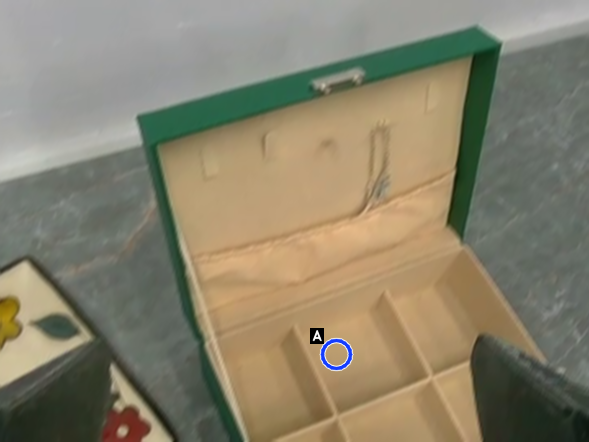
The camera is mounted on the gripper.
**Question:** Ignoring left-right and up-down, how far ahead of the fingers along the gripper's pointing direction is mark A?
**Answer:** Still 0.202 m.

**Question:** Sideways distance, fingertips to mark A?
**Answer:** Probably 0.035 m right.

